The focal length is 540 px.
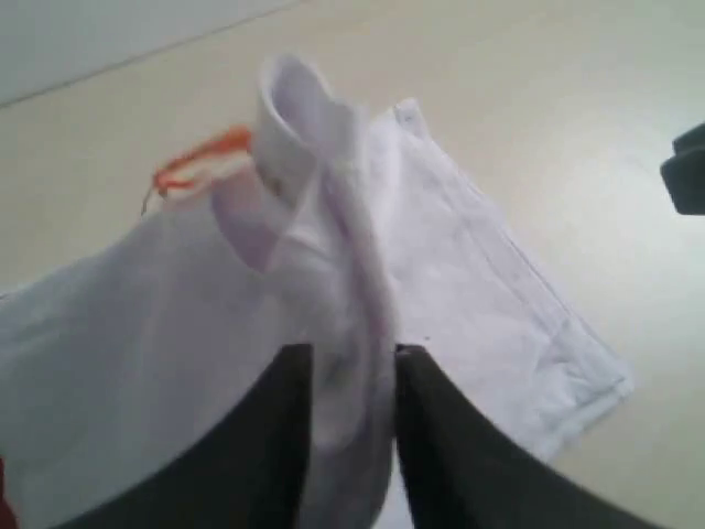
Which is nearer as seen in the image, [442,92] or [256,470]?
[256,470]

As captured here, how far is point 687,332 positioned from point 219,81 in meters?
0.348

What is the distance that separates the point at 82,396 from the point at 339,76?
0.263 m

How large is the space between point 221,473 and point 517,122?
38.0 centimetres

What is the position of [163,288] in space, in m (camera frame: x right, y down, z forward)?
(-0.102, 0.026, 0.296)

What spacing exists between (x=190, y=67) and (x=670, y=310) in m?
0.356

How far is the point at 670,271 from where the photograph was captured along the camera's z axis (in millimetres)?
366

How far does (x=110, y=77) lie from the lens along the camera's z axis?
35.8cm

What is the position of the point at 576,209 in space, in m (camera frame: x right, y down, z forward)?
(0.156, -0.021, 0.376)

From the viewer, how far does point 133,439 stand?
270 millimetres

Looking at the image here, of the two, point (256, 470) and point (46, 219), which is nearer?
point (256, 470)

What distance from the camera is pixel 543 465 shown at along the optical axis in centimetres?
7.3

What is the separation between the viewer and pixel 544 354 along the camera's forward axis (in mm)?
322

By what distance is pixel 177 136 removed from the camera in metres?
0.346

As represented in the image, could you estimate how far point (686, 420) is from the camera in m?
0.321

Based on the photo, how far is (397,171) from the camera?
1.180 feet
